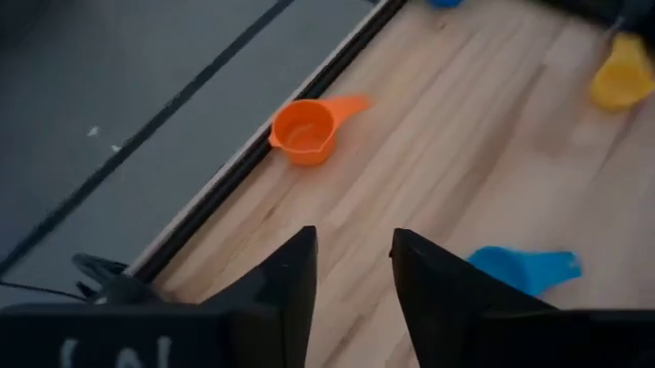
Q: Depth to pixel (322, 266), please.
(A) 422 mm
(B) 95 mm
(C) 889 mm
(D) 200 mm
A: (A) 422 mm
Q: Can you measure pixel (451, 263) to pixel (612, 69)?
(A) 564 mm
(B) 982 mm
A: (A) 564 mm
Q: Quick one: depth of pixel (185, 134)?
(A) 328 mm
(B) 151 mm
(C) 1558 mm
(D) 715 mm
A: (C) 1558 mm
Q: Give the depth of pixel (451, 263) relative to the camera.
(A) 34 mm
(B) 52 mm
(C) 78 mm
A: (C) 78 mm
